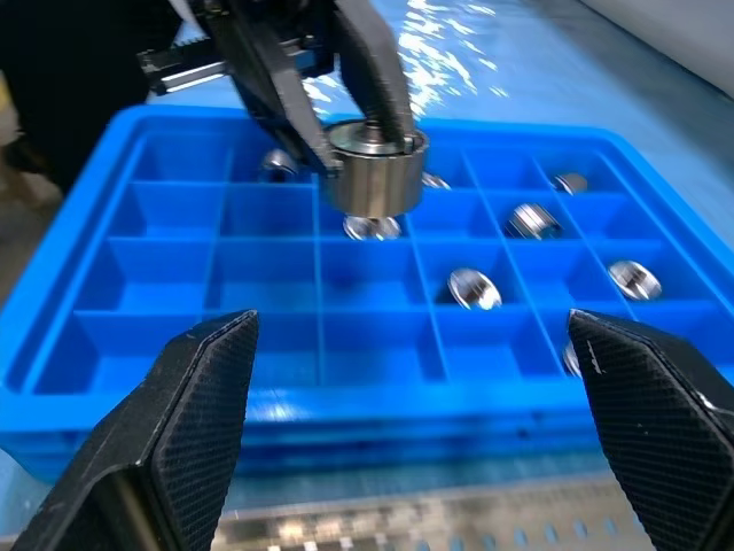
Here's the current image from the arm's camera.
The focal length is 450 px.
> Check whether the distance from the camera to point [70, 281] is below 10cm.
No
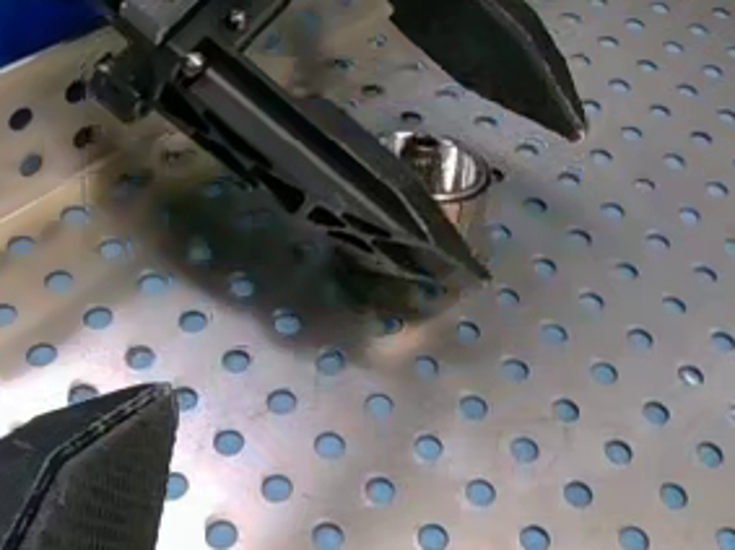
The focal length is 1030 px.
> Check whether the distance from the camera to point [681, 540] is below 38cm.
Yes
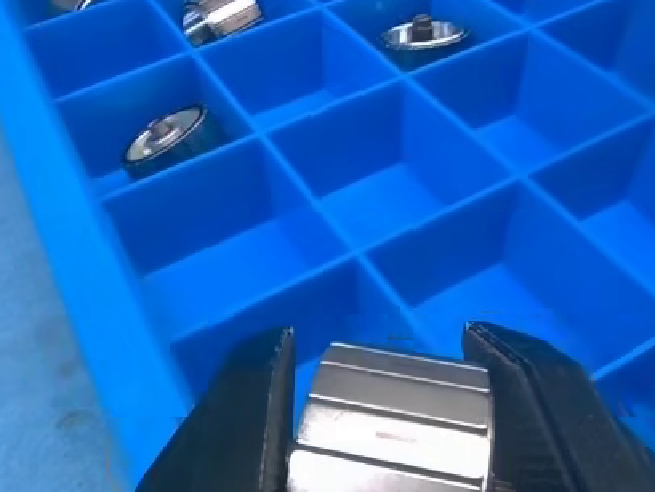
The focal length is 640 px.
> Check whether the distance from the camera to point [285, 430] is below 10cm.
Yes
